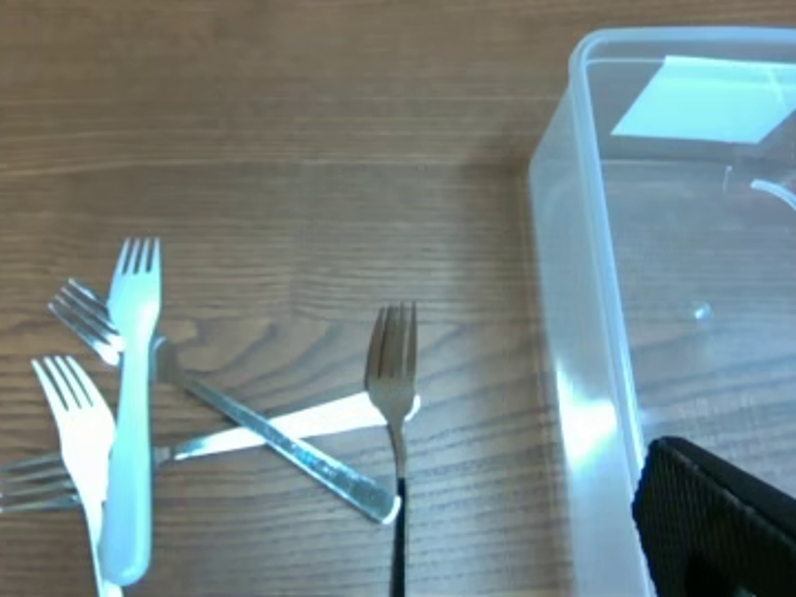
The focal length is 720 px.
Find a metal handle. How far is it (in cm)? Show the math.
Pixel: (365, 494)
Endpoints: (189, 376), (395, 514)
Size in pixels = √((395 - 189)² + (514 - 376)²) = 248 px
Actual size ≈ 11.5 cm
Distance = focal length · actual size / size in pixels = 720 · 11.5 / 248 = 33.4 cm
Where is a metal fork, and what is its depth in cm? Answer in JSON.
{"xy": [390, 376], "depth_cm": 35.1}
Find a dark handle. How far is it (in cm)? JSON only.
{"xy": [401, 531], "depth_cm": 32.1}
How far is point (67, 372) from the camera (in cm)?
34.7
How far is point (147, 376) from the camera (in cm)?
34.4
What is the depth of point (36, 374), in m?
0.35
